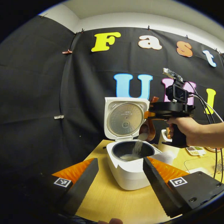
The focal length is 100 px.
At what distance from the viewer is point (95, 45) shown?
0.77 m

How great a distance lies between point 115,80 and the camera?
2.620 feet

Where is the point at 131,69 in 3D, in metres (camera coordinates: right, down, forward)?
(0.160, -0.411, 0.764)

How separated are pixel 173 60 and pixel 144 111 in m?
0.69

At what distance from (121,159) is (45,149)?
694 millimetres

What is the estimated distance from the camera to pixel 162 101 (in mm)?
752

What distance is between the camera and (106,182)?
13.45 inches

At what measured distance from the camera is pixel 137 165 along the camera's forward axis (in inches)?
10.87

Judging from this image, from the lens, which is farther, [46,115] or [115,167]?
[46,115]

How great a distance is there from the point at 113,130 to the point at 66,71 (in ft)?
2.56

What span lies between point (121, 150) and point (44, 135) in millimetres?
638

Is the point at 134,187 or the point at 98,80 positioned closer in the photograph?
the point at 134,187

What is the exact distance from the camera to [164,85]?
2.395 ft

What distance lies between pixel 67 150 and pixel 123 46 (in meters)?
1.29

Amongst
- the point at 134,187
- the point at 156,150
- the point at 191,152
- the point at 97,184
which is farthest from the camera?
the point at 191,152

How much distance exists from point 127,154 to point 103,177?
0.21 metres

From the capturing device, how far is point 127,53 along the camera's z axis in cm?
75.4

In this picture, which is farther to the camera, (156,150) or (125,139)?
(125,139)

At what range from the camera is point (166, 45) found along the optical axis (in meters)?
0.66

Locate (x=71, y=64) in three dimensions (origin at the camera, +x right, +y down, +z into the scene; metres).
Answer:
(-0.411, -0.534, 0.822)

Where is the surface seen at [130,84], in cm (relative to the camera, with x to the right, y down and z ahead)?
(15.3, -26.2, 78.3)

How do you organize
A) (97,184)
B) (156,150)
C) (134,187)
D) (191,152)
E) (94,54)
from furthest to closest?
(94,54), (191,152), (156,150), (97,184), (134,187)

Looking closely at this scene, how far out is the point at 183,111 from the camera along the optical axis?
0.736 feet
